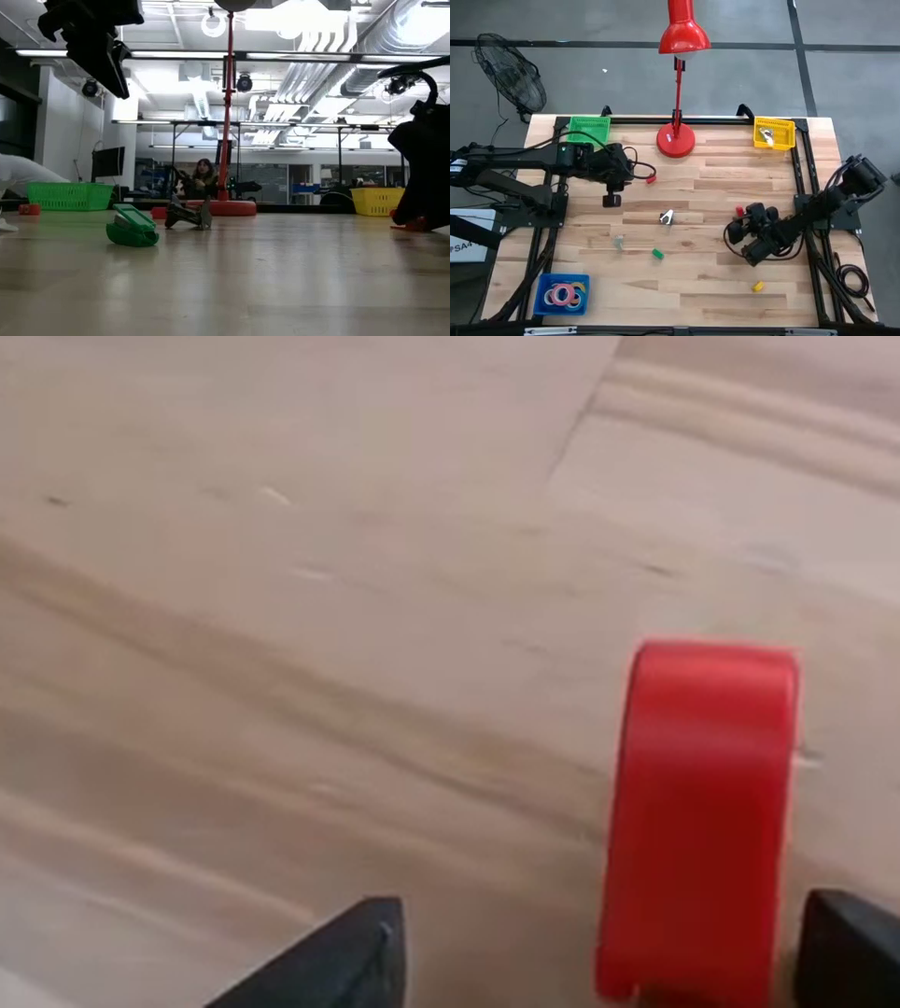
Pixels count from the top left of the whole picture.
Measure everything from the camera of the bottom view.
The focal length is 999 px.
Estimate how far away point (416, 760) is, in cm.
11.9
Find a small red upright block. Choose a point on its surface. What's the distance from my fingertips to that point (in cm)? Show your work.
Where the fingertips would meet: at (623, 933), depth ≈ 10.9 cm
Small red upright block: at (701, 828), depth ≈ 9.2 cm
Ahead = object depth - fingertip depth = 9.2 - 10.9 = -1.7 cm
Right of the fingertips ≈ 0.5 cm
Down from the fingertips ≈ -1.3 cm
Total distance = √(ahead² + right² + down²) = √((-1.7)² + 0.5² + (-1.3)²) = 2.2 cm
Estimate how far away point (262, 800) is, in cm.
12.0
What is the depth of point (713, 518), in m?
0.126
